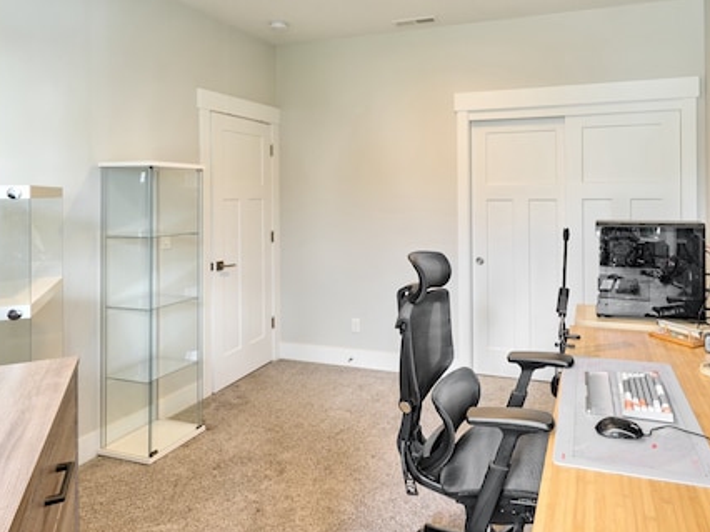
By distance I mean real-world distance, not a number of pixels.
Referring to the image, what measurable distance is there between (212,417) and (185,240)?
1.14 meters

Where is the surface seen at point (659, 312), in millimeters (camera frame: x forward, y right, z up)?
(2702, 1497, -229)

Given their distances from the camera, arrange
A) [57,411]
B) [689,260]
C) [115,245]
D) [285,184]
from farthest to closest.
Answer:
[285,184] > [115,245] > [689,260] > [57,411]

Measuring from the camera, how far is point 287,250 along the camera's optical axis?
482cm

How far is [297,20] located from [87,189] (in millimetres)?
1956

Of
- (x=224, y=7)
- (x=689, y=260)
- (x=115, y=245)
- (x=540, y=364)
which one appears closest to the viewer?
(x=540, y=364)

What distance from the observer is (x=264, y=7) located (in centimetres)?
379

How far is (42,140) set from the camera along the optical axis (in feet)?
9.41

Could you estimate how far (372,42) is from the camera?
14.4 ft

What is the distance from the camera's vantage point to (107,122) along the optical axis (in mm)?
3181

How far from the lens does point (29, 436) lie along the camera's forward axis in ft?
3.32

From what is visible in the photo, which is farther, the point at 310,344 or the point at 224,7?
the point at 310,344

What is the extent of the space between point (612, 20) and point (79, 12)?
3259mm

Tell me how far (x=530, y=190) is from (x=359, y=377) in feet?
6.28

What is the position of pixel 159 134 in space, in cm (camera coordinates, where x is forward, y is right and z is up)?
(353, -120, 81)

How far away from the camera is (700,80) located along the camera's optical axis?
350 centimetres

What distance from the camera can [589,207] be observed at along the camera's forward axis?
12.7 ft

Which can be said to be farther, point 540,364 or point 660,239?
point 660,239

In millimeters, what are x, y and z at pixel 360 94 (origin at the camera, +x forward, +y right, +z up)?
(4460, 52, 1363)

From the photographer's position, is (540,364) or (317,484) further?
(317,484)

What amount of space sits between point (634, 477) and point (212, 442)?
2.58 metres

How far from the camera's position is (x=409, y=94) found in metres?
4.30

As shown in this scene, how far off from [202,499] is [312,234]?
2.52m
